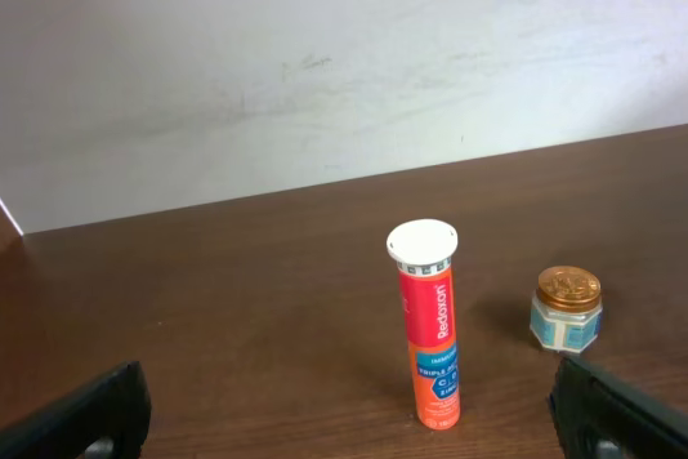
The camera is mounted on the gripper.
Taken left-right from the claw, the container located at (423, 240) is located 33 mm right.
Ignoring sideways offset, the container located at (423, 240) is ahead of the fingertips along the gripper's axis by 107 mm.
